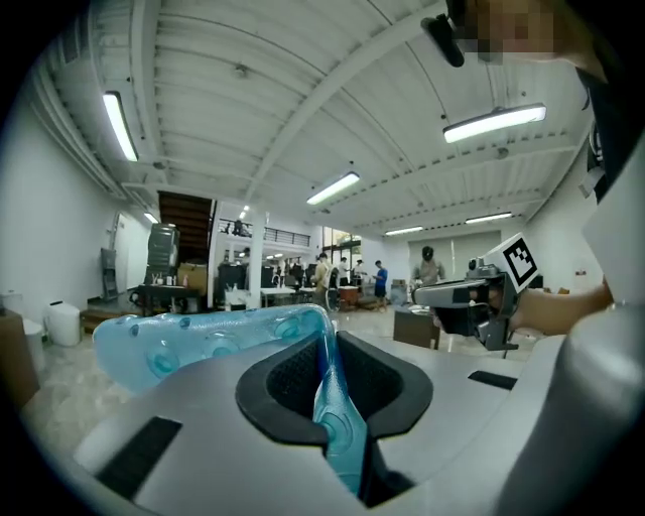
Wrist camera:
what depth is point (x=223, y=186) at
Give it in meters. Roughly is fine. About 2.68 meters.
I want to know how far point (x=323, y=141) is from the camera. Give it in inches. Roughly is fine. 69 inches from the camera.
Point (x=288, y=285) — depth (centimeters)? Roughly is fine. About 437 centimeters.
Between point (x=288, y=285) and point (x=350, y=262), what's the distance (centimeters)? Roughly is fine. Around 260 centimeters.
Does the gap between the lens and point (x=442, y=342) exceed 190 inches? No.
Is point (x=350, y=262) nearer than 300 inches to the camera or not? Yes.
